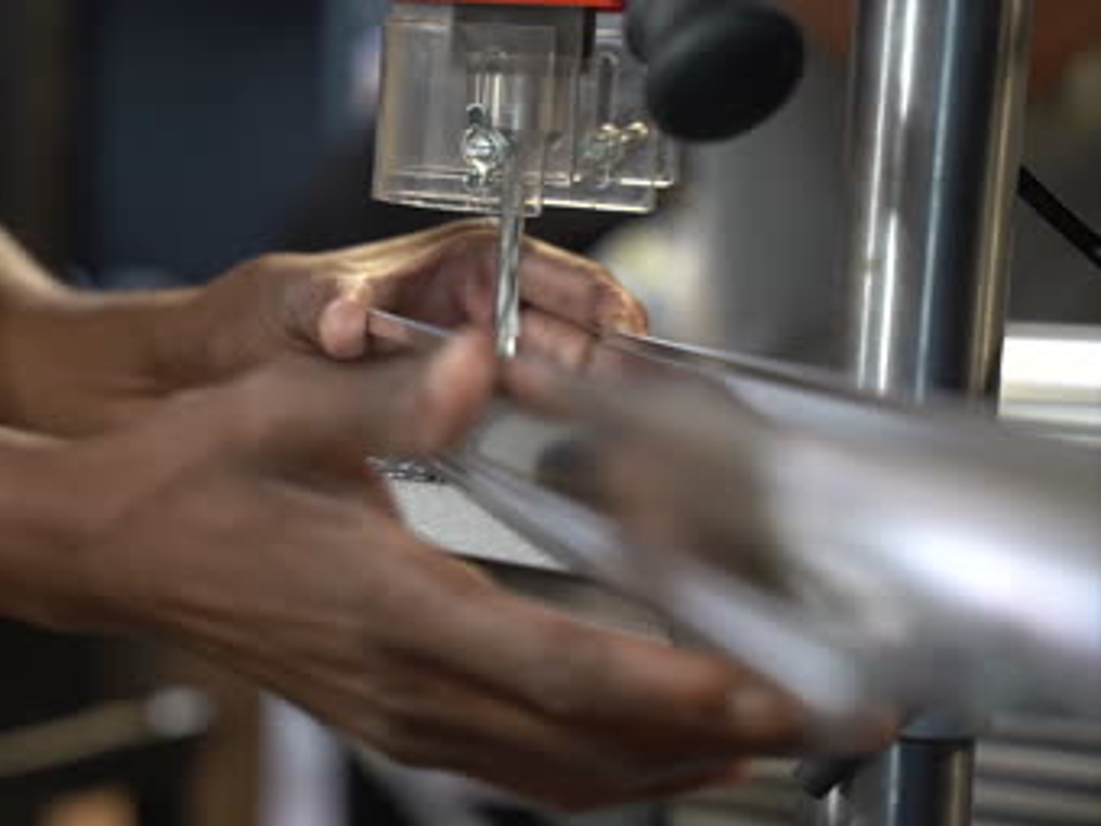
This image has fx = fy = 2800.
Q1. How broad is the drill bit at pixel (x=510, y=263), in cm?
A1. 0.6

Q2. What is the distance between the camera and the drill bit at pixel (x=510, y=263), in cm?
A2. 79.6

